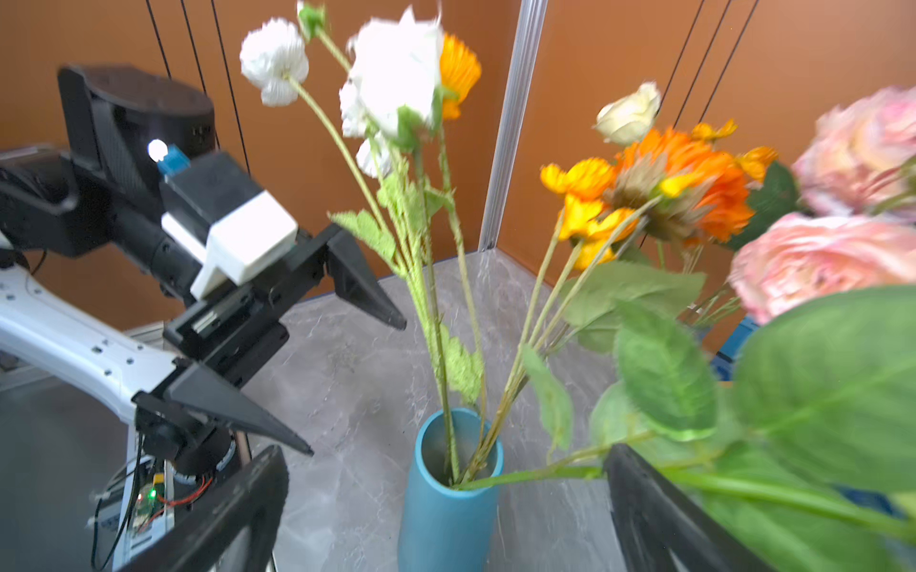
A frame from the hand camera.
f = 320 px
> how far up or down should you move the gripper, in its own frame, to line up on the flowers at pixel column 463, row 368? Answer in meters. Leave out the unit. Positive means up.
-0.085
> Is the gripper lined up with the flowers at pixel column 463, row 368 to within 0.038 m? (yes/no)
no
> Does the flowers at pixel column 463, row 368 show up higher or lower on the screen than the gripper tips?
higher
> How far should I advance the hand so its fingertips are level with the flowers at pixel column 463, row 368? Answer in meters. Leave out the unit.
0.131
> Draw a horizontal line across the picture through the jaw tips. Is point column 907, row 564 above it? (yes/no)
no
